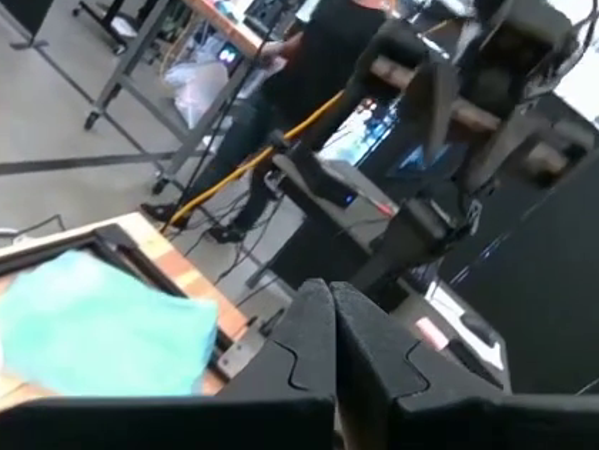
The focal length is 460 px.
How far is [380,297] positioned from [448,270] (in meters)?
1.595

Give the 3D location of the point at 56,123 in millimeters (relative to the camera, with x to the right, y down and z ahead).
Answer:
(-1321, -550, 2459)

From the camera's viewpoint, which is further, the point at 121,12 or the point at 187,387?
the point at 121,12

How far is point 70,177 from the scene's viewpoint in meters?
2.176

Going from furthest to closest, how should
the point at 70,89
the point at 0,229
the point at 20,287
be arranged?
the point at 70,89 > the point at 0,229 > the point at 20,287

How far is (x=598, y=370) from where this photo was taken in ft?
7.409

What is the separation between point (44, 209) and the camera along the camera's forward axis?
1903mm

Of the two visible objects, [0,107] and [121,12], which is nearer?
[0,107]

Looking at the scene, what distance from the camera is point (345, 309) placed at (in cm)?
8.7

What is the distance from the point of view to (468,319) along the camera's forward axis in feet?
4.329

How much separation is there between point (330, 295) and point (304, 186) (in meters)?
0.943

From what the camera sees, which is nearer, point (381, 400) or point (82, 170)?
point (381, 400)

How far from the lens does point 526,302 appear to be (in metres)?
2.356

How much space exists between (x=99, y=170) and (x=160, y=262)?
179.3 cm

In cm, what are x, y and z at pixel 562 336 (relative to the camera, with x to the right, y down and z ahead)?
(130.6, 55.2, 230.6)

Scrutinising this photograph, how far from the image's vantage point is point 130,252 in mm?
775

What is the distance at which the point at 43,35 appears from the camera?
10.105ft

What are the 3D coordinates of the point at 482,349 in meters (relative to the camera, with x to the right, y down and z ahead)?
(0.468, 0.317, 1.187)

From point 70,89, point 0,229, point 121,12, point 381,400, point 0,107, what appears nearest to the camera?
point 381,400

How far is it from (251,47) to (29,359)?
194.2cm

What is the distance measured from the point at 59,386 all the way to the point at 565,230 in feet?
7.772

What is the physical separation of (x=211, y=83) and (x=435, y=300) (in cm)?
200.3

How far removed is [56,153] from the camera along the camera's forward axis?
224.5cm
